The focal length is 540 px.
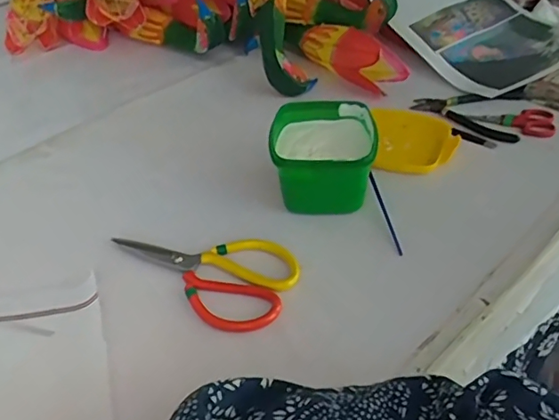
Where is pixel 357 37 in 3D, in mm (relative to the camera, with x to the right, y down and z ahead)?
(104, -229, 714)

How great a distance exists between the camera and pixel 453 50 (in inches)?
28.65

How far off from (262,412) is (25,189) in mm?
489

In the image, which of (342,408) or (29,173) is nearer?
(342,408)

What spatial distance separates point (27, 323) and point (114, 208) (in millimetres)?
219

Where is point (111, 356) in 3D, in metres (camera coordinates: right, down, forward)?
(-0.143, 0.125, 0.457)

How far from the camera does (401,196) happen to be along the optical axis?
57.6 centimetres

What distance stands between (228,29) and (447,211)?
0.51 metres

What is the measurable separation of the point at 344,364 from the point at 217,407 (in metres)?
0.12

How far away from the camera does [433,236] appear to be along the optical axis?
20.72 inches

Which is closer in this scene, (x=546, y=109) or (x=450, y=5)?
(x=546, y=109)

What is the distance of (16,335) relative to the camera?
19.11 inches

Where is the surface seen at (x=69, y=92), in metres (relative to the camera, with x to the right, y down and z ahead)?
(-0.329, -0.185, 0.841)

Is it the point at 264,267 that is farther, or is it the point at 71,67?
the point at 71,67

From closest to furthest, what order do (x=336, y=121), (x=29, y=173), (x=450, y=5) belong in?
(x=336, y=121), (x=29, y=173), (x=450, y=5)

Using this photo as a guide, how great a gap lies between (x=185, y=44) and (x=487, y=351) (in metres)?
0.68

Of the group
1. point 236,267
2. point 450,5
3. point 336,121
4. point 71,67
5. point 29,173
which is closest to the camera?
point 236,267

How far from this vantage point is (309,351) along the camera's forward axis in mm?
450

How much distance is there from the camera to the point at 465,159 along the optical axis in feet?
2.02

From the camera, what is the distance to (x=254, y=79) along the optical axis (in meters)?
0.76

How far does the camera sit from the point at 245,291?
505mm

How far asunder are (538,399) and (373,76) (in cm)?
46.4

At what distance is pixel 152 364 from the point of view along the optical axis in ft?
1.49
